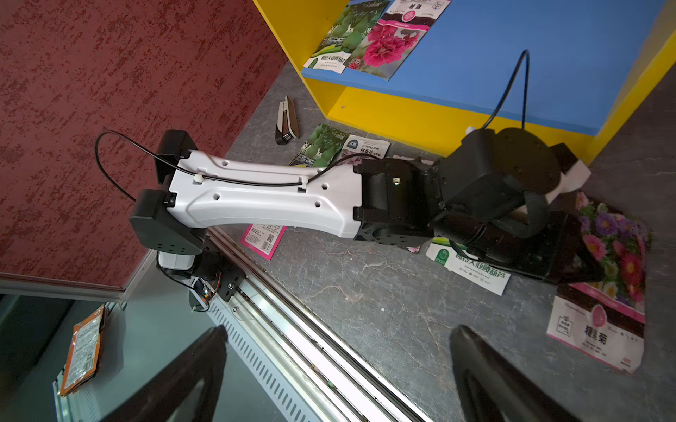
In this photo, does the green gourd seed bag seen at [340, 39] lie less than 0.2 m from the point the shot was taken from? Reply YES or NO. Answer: NO.
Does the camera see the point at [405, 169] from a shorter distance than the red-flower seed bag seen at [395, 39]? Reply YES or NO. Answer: YES.
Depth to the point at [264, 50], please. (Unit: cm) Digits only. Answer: 84.0
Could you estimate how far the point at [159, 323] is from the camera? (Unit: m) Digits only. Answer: 0.608
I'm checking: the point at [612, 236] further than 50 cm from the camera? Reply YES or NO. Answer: NO.
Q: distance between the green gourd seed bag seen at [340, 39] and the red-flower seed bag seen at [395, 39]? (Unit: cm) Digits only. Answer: 12.5
